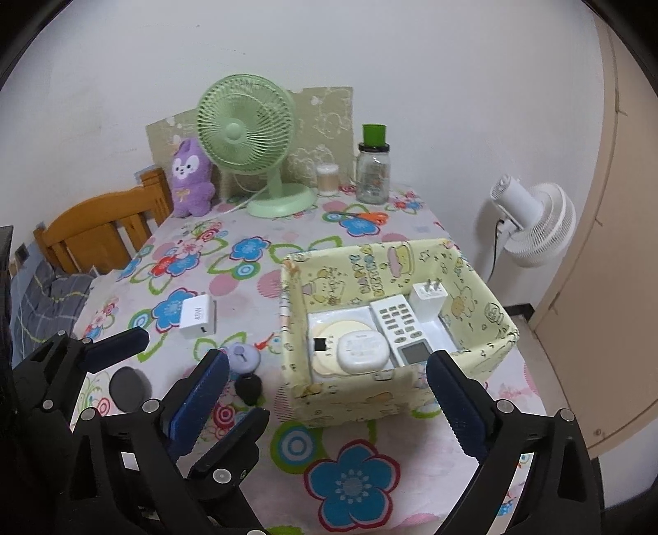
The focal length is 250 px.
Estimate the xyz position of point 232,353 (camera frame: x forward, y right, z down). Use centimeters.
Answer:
(27.6, -11.2, 8.4)

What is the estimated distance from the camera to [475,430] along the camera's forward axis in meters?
0.062

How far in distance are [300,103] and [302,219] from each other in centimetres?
31.9

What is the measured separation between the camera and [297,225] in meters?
0.507

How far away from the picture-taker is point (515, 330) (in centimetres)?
16.9

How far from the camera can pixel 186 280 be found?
0.396 meters

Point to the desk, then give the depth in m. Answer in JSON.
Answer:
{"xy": [230, 288], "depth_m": 0.375}

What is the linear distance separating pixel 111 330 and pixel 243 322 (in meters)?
0.259

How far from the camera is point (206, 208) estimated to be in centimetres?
59.4

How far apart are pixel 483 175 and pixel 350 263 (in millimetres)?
677

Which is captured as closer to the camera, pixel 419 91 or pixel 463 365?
pixel 463 365

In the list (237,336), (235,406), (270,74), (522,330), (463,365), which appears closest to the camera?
(463,365)

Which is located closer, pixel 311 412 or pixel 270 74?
pixel 311 412

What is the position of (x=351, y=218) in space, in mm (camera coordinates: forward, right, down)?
(523, 51, -134)

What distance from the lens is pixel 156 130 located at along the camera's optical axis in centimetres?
51.0

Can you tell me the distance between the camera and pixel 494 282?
988mm

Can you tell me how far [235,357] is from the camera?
272mm

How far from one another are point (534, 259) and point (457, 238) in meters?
0.312
